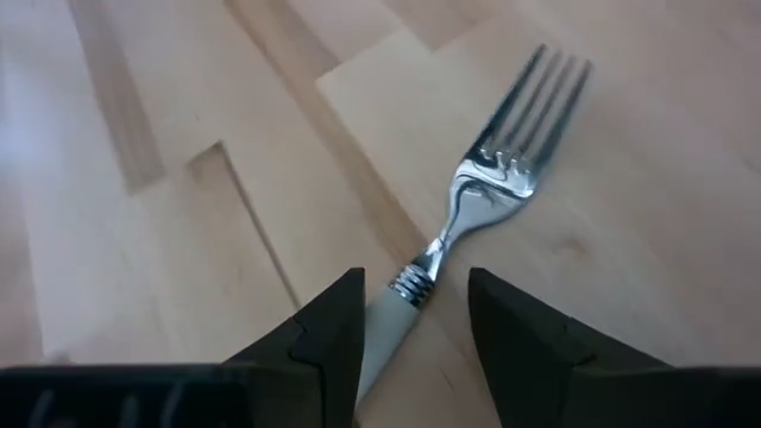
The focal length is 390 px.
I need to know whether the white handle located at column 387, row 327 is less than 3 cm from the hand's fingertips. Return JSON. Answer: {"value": true}
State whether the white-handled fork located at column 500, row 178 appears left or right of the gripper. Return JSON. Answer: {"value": "right"}
